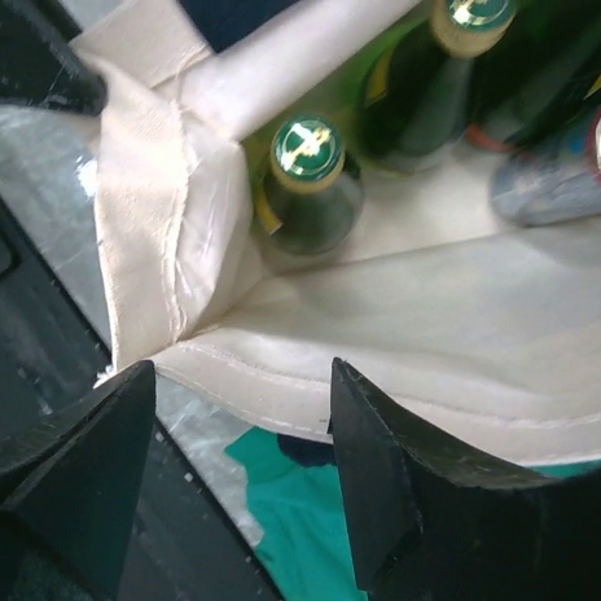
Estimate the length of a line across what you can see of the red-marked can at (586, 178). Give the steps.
Physical span ≈ 4.9 cm
Endpoints: (572, 122), (595, 214)
Span in the image = √((595 - 572)² + (214 - 122)²) = 95 px
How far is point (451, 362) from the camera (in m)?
0.199
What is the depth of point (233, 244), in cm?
20.8
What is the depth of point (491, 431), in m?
0.148
